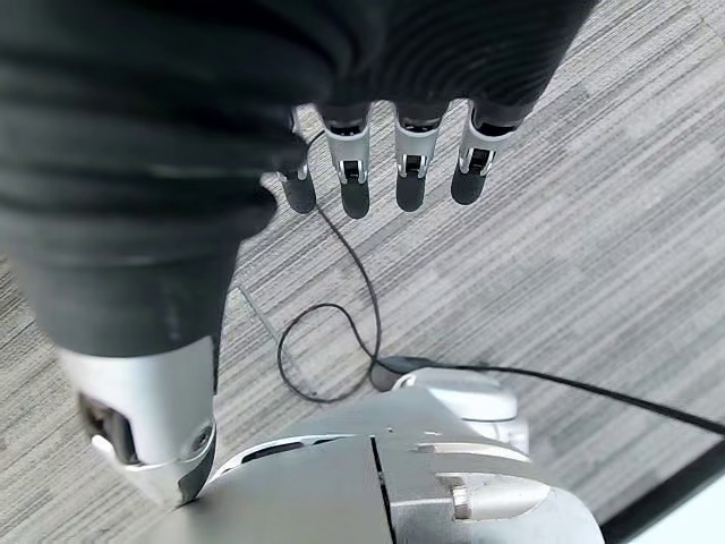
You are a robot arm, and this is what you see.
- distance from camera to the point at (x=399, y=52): 7.4 cm
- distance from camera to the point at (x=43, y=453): 66.1 cm
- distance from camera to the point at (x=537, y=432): 55.1 cm
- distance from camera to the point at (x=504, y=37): 7.4 cm
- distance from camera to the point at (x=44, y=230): 4.5 cm
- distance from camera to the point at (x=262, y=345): 62.2 cm
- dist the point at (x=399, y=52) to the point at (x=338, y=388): 56.6 cm
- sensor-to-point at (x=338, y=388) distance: 59.7 cm
